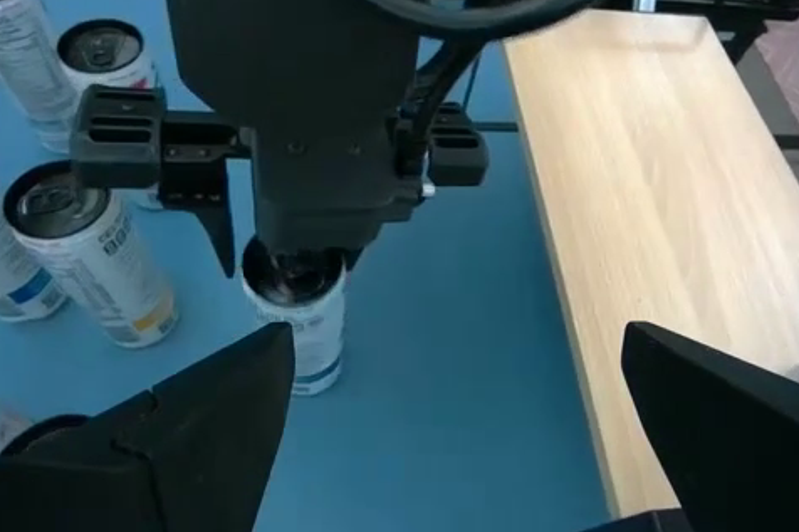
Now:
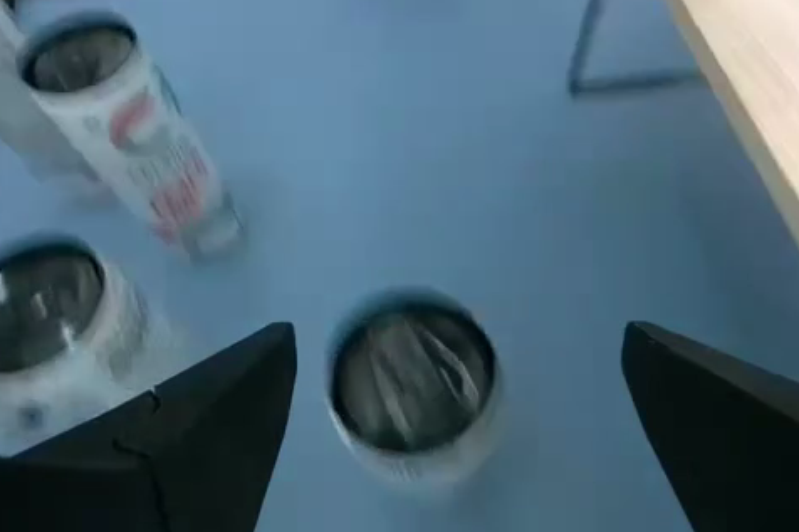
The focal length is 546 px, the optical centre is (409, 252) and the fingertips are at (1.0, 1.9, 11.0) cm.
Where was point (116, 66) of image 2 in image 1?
[126, 62]
